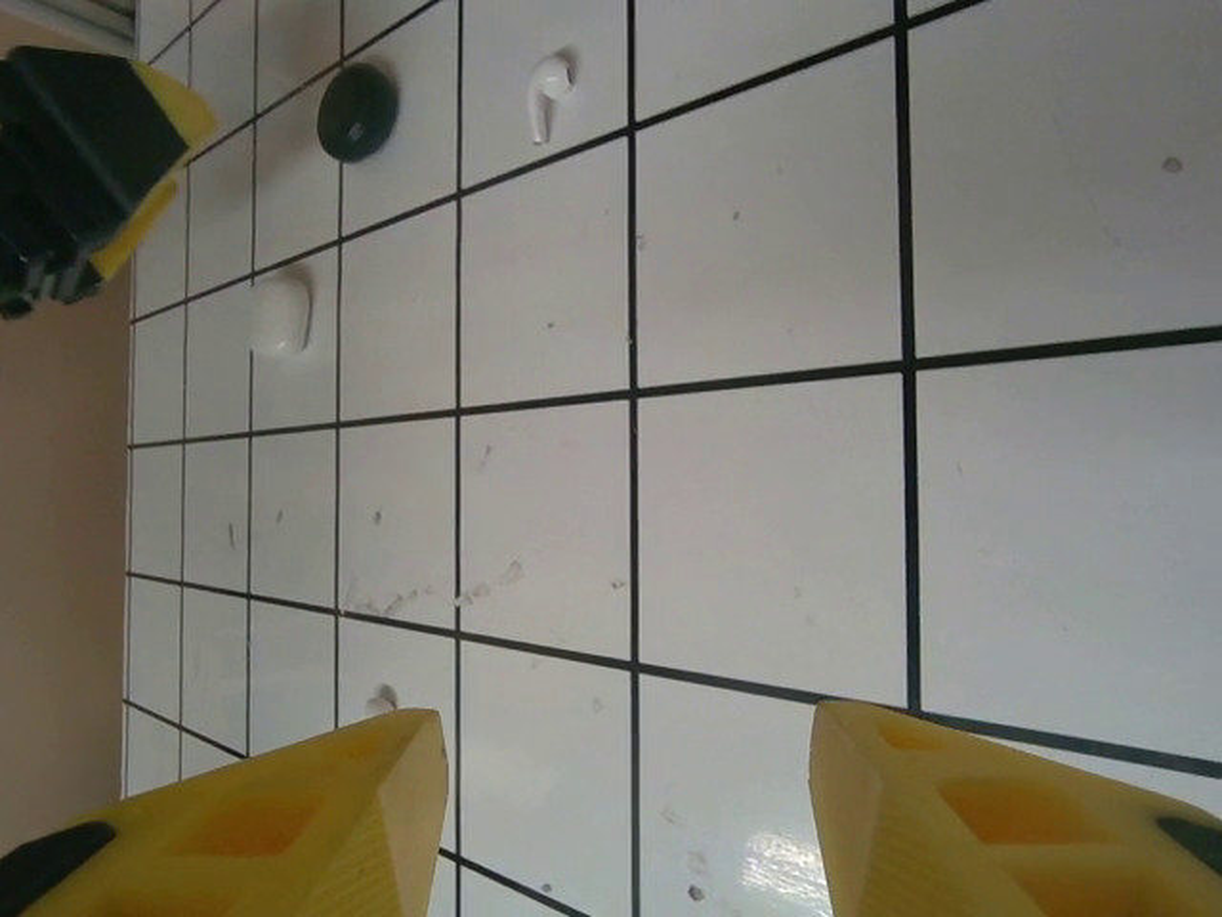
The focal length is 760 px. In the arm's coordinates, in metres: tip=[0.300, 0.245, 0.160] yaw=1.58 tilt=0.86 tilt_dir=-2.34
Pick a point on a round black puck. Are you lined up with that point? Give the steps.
Round black puck: pixel (358, 109)
Where the gripper would land if it went straight down: (968, 626)
Error right in the image ≈ -0.259 m
Error up in the image ≈ 0.240 m
Image right, in the arm's axes = (cos(yaw), sin(yaw)) = (cos(1.58), sin(1.58)) = (-0.009, 1.000)
Image up, in the arm's axes = (-sin(yaw), cos(yaw)) = (-1.000, -0.009)
Move = error right * image right + error up * image up = -0.259 * (-0.009, 1.000) + 0.240 * (-1.000, -0.009) = (-0.238, -0.261) m
New position = tip + move = (0.300, 0.245) + (-0.238, -0.261) = (0.062, -0.016) m
Length of the move = sqrt((-0.238)^2 + (-0.261)^2) = 0.353 m
Lined up (within 0.02 m)? 0.353 >= 0.02, so no
